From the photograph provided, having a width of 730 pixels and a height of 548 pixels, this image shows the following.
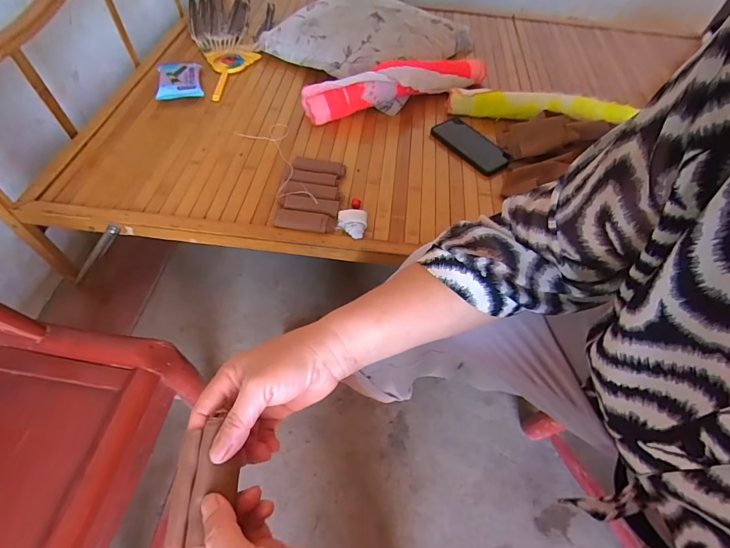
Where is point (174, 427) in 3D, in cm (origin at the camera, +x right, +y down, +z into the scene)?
(-37.1, 29.8, 72.9)

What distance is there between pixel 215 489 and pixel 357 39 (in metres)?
0.892

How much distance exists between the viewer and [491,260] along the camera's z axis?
323 mm

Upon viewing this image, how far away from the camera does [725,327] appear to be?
0.208 meters

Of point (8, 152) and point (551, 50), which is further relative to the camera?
point (551, 50)

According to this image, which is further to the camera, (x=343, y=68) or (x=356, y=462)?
(x=343, y=68)

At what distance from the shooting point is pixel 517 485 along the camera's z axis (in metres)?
0.702

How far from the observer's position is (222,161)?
0.708 meters

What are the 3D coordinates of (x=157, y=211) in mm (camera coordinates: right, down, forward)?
(-347, -104, 619)

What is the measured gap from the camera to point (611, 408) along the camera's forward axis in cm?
27.5

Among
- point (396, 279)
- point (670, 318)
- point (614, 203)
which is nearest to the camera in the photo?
point (670, 318)

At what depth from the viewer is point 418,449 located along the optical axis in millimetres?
732

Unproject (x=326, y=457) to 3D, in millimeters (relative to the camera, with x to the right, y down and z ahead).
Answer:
(-74, 345, 711)

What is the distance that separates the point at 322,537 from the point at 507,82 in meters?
1.226

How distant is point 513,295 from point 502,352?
0.354 ft

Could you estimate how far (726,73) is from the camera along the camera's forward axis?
187mm

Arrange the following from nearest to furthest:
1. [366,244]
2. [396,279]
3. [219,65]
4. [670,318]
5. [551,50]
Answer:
[670,318] → [396,279] → [366,244] → [219,65] → [551,50]

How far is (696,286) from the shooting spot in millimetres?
211

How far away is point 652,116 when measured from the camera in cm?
23.2

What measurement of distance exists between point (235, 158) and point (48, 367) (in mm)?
443

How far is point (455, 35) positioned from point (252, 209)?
0.721 meters

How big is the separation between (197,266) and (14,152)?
38.7 centimetres

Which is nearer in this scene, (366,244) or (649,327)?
(649,327)
